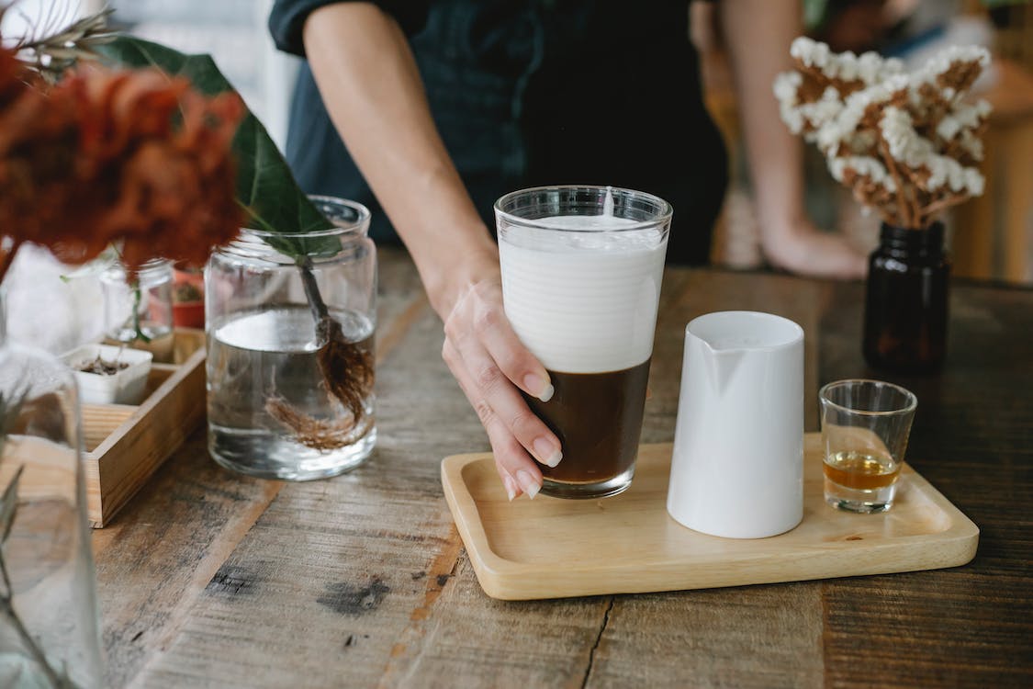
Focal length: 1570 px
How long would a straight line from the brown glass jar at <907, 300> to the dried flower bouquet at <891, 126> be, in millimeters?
Roughly 123 mm.
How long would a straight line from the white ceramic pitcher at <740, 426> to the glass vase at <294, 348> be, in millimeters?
Roughly 236 mm.
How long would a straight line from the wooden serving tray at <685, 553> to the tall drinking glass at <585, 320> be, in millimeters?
Roughly 119 mm.
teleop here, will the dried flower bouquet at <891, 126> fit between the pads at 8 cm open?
No.
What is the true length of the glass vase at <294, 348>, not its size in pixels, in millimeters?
Roughly 147 mm.
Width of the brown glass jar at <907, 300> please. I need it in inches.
Roughly 2.0 in.
